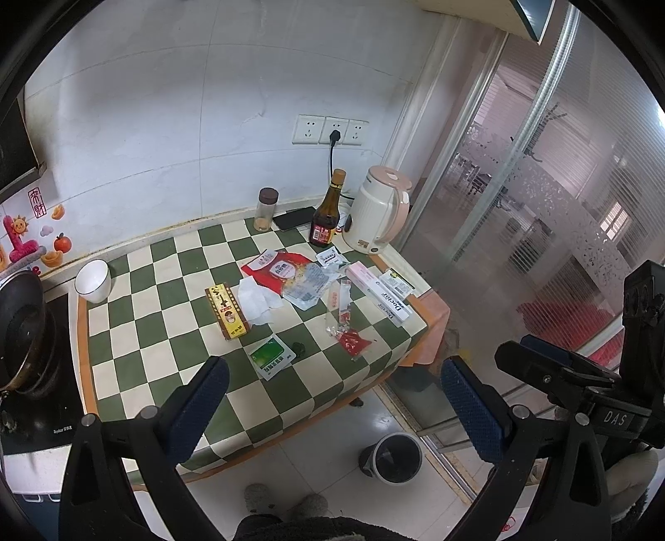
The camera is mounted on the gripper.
Q1. Estimate how far from the lens the kettle at (376, 216) is. Roughly is fine. Use a full sentence.
A1. The image puts the kettle at (376, 216) at a depth of 64 centimetres.

Q2. From the camera's point of view, is the red wrapper at (353, 341) or pixel (236, 476) farther away? Use a full sentence.
A2. Depth comparison of pixel (236, 476) and the red wrapper at (353, 341): the farther is pixel (236, 476).

Q3. I'd like to know the distance between the red wrapper at (353, 341) and the green sachet at (272, 357). Roughly is fine. Use a full sentence.
A3. distance from the red wrapper at (353, 341) to the green sachet at (272, 357) is roughly 17 centimetres

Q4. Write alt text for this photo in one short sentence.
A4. A kitchen counter with a green and white checkered surface holds assorted packets and containers beside a glass sliding door.

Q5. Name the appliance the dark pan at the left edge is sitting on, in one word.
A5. Stove

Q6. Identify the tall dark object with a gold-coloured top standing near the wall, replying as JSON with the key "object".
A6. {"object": "bottle"}

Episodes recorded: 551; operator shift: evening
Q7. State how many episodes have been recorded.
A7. 551 episodes

